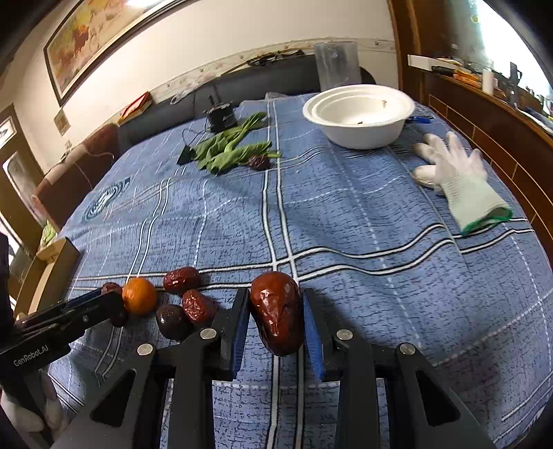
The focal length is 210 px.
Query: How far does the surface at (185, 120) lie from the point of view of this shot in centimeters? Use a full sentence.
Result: The surface at (185, 120) is at a depth of 109.9 cm.
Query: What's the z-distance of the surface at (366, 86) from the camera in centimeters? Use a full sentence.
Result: The surface at (366, 86) appears at a camera distance of 23.8 cm.
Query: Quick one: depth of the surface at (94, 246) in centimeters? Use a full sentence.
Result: The distance between the lens and the surface at (94, 246) is 23.9 cm.
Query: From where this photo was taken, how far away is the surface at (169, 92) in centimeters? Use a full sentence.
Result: In camera coordinates, the surface at (169, 92) has a depth of 115.6 cm.
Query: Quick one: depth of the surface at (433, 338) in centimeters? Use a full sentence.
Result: The range from the camera to the surface at (433, 338) is 8.8 cm.
